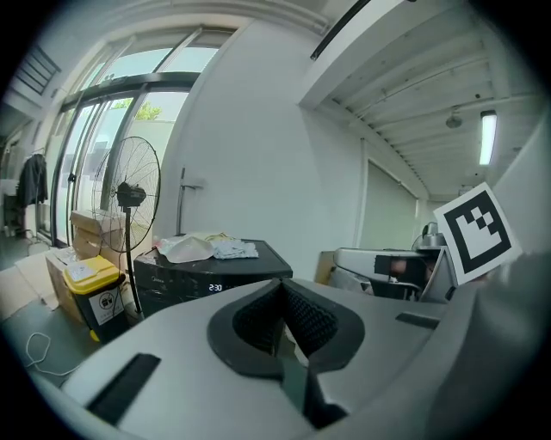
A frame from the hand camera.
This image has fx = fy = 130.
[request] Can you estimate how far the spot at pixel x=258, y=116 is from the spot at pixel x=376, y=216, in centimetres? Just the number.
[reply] 233.5
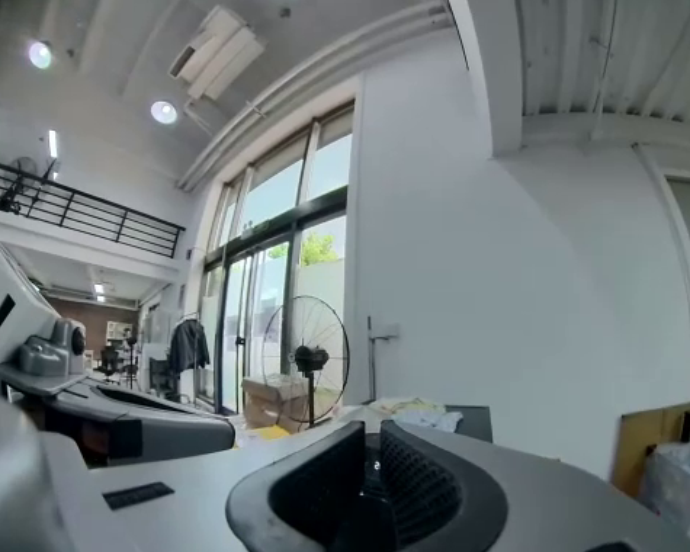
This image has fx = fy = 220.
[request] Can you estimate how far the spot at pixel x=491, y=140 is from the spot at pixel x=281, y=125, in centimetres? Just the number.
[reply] 315.8
